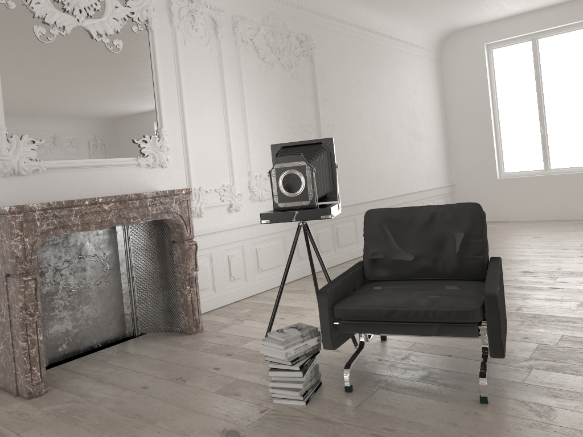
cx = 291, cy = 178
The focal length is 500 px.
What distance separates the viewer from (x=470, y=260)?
10.5 ft

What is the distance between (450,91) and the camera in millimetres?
10198

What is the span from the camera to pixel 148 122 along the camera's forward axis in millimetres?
4614

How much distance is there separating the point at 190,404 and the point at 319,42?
5.18m

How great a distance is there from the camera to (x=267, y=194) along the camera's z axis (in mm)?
5771

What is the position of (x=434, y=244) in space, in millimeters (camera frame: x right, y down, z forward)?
(945, 437, 3323)

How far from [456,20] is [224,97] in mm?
5764

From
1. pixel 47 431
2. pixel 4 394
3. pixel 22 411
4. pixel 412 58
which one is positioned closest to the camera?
pixel 47 431

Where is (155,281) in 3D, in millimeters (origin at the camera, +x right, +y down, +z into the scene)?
(-1204, 916, 4445)

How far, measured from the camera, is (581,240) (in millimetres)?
6855

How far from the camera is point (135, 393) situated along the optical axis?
314 centimetres

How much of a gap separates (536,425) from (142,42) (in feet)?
13.6

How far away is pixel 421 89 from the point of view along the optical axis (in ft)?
31.0

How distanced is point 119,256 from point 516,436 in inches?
131

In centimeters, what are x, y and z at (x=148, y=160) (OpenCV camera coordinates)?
(-129, -16, 454)

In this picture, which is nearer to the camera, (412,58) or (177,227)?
(177,227)

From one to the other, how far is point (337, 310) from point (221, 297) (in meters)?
2.53

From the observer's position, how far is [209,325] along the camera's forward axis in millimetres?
4489

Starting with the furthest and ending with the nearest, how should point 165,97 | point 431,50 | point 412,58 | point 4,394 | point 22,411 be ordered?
point 431,50 → point 412,58 → point 165,97 → point 4,394 → point 22,411

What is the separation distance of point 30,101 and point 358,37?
520 cm

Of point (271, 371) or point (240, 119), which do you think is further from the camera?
point (240, 119)

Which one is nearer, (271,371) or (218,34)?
(271,371)

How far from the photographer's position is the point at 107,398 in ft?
10.2
